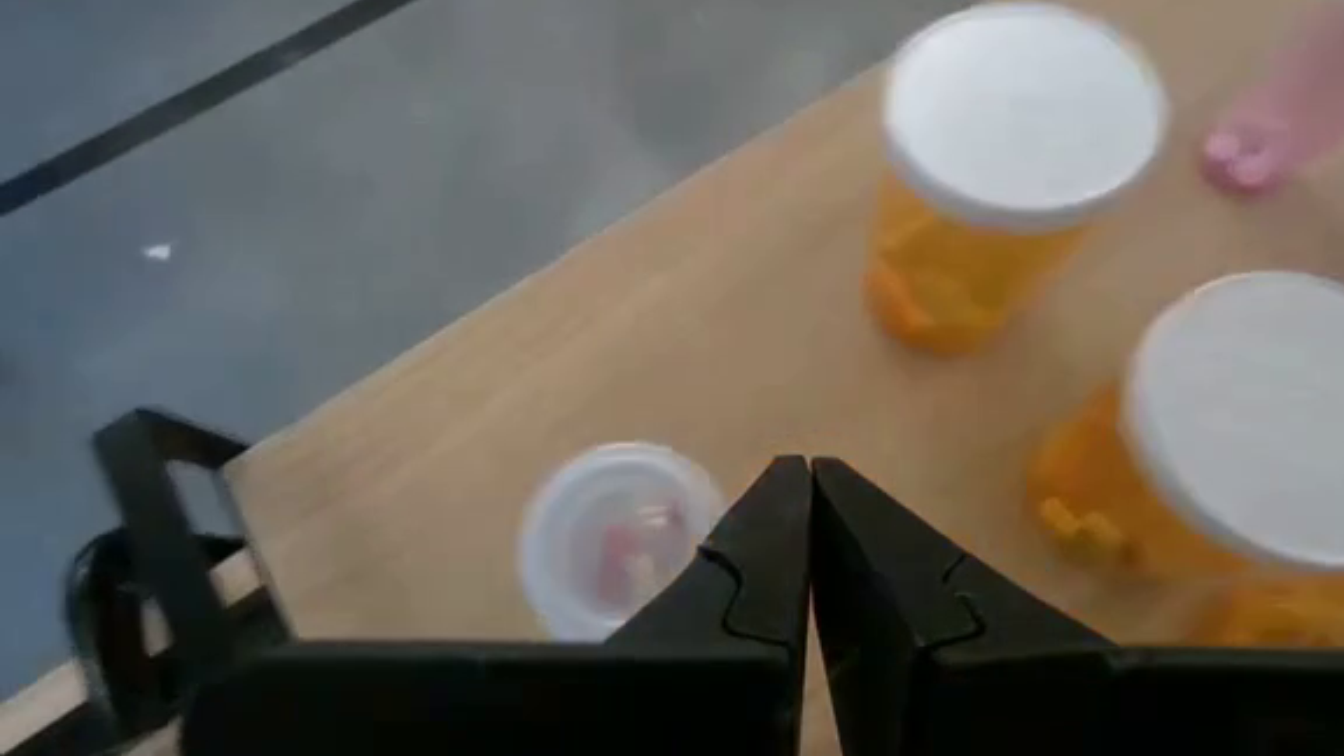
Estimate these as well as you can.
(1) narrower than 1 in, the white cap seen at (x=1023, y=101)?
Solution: no
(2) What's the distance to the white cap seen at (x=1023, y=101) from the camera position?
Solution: approx. 12.4 cm
